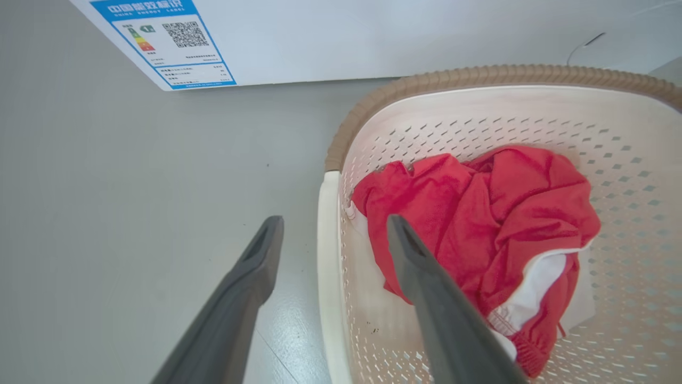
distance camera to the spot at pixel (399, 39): 0.22 m
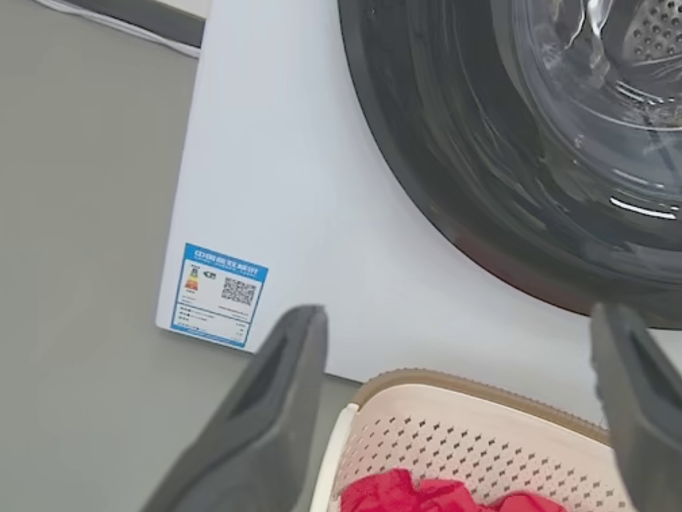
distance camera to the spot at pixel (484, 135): 0.43 m
